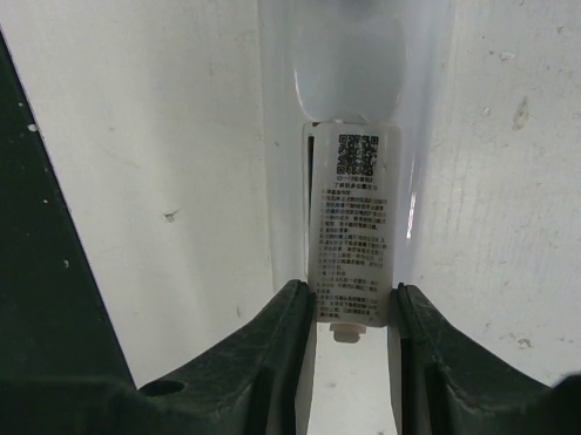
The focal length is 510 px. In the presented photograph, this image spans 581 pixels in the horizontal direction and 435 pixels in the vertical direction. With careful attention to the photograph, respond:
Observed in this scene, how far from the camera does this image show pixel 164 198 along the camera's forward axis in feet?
0.62

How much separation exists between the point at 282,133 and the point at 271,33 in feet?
0.10

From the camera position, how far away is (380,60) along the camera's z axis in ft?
0.45

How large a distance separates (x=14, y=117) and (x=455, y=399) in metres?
0.17

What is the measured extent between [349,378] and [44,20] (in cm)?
17.7

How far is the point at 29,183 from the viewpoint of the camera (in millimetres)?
194

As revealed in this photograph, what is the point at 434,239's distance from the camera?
18.1cm

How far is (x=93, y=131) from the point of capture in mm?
178

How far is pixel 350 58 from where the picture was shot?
13.9cm

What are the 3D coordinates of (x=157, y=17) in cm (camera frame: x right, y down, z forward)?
(-3.7, -5.7, 15.4)

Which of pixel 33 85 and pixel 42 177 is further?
pixel 42 177

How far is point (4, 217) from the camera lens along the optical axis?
0.20m

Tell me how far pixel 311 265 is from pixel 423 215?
0.06m

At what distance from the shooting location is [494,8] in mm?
136

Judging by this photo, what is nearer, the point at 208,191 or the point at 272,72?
the point at 272,72

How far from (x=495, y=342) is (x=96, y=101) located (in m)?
0.17

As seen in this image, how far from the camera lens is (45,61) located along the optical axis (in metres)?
0.17

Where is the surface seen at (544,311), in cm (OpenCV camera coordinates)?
(10.1, 3.8, 19.1)

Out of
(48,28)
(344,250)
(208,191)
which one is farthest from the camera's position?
(208,191)

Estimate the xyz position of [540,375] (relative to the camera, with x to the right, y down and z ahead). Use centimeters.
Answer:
(11.1, 7.1, 21.1)

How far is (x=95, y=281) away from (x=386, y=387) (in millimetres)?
133

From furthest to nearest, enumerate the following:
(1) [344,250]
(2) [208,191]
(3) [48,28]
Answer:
(2) [208,191] → (3) [48,28] → (1) [344,250]

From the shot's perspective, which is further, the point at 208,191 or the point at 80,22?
the point at 208,191
